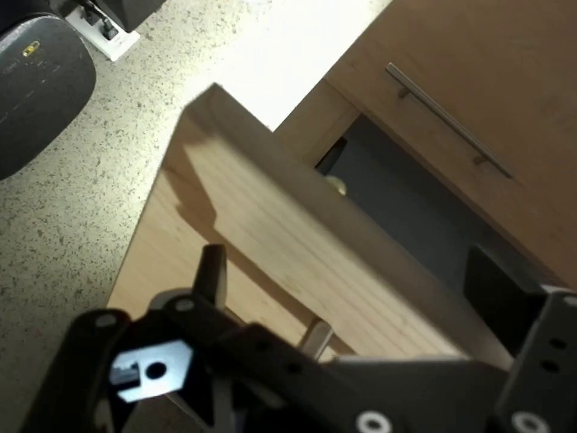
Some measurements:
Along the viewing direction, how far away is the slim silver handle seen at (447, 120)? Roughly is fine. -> 21 in
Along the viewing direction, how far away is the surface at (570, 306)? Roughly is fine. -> 5 in
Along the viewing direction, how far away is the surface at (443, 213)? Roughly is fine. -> 21 in
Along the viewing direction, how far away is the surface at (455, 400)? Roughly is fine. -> 3 in
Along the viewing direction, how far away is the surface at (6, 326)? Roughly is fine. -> 26 in
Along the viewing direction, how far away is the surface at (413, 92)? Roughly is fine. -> 20 in
